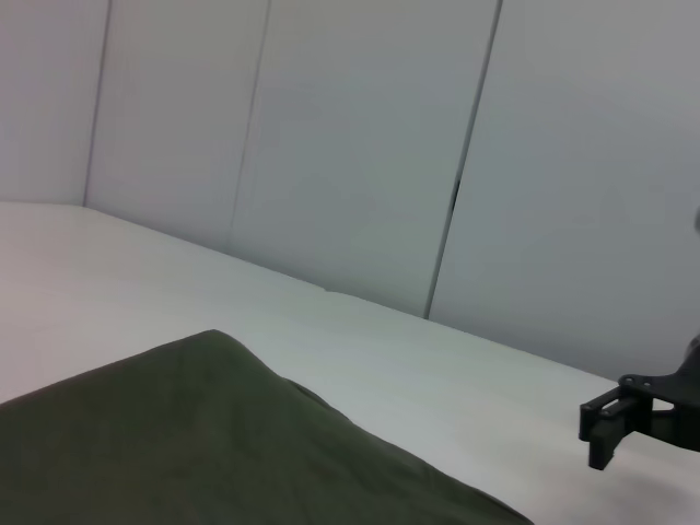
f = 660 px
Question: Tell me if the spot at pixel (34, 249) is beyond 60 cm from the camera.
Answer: yes

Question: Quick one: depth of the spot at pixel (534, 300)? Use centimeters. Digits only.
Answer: 87.7

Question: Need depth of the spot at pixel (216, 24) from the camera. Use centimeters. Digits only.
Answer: 107.3

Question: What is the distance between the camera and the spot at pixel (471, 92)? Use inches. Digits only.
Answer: 35.4

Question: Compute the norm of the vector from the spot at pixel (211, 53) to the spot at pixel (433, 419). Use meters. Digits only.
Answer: 0.767

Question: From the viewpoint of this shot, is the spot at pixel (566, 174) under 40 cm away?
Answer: no

